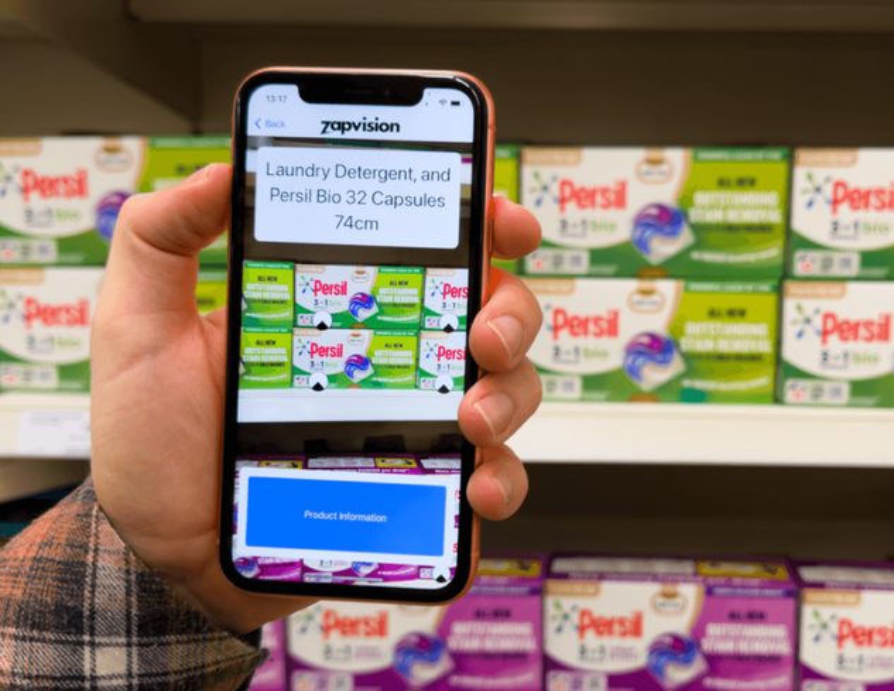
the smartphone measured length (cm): 15.0
